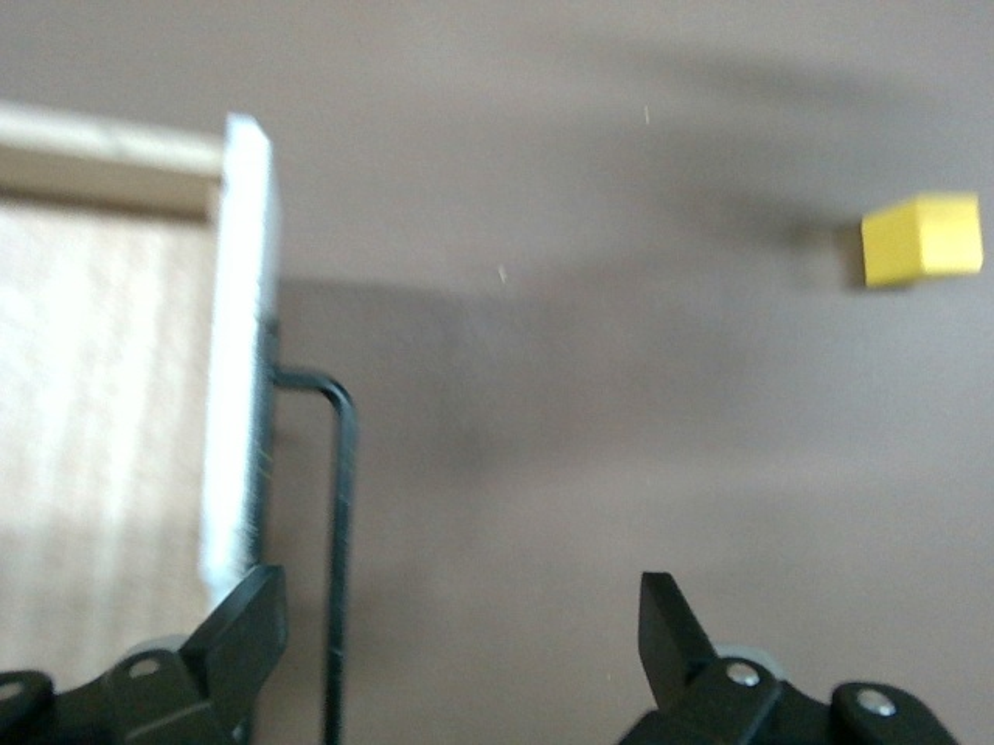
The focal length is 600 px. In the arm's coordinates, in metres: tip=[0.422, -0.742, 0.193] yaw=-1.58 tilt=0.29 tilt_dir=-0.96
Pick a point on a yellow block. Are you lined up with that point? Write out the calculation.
Yellow block: at (926, 236)
Going straight down, the gripper lands at: (406, 508)
Offset right in the picture ≈ 0.347 m
Offset up in the picture ≈ 0.172 m
Picture right, in the arm's axes = (cos(yaw), sin(yaw)) = (cos(-1.58), sin(-1.58)) = (-0.009, -1.000)
Picture up, in the arm's axes = (-sin(yaw), cos(yaw)) = (1.000, -0.009)
Move = offset right × picture right + offset up × picture up = 0.347 × (-0.009, -1.000) + 0.172 × (1.000, -0.009) = (0.169, -0.349) m
Target = tip + move = (0.422, -0.742) + (0.169, -0.349) = (0.591, -1.091) m
Length of the move = √(0.169² + (-0.349)²) = 0.388 m
Lined up (within 0.02 m)? 0.388 ≥ 0.02, so no
